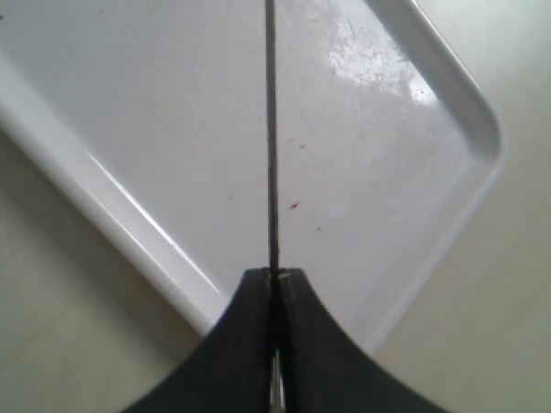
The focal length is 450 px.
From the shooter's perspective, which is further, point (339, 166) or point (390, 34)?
point (390, 34)

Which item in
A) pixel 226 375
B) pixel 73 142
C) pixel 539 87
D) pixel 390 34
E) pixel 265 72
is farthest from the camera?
pixel 539 87

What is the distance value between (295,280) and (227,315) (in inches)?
0.87

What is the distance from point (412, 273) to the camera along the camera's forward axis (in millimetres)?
223

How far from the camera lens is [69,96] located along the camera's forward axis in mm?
170

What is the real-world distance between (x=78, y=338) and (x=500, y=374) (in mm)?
204

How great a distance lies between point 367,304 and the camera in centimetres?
21.1

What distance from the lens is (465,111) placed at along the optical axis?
0.819 ft

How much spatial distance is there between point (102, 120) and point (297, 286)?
0.113 meters

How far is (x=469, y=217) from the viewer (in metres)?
0.242

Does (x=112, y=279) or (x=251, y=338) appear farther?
(x=112, y=279)

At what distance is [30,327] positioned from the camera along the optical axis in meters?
0.157

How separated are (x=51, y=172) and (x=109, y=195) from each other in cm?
2.1

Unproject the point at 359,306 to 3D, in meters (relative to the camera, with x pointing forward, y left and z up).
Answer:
(0.209, -0.039, -0.046)

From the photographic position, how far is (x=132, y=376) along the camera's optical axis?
168 millimetres

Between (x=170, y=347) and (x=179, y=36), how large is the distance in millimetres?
128

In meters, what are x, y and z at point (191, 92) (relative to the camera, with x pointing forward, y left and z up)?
(0.190, 0.036, 0.049)

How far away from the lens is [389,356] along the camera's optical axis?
213 mm

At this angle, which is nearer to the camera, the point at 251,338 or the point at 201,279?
the point at 251,338

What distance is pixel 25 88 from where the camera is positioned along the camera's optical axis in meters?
0.163

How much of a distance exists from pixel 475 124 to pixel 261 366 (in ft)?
0.729

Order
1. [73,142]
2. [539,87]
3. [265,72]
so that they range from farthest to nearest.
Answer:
1. [539,87]
2. [265,72]
3. [73,142]

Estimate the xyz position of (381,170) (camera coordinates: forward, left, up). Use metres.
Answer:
(0.224, -0.053, 0.018)
